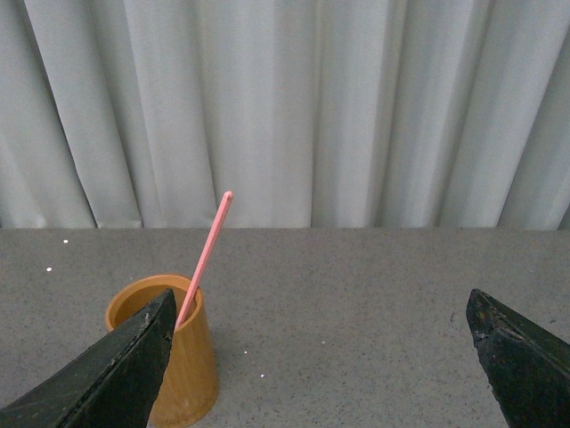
Operator: How far away along the pointing direction is the chopstick at pixel (206, 257) from the gripper fingertips? Reply in plain English.
Robot: Around 6.9 in to go.
Operator: The chopstick at pixel (206, 257) is to the right of the end effector, true?
Robot: Nope
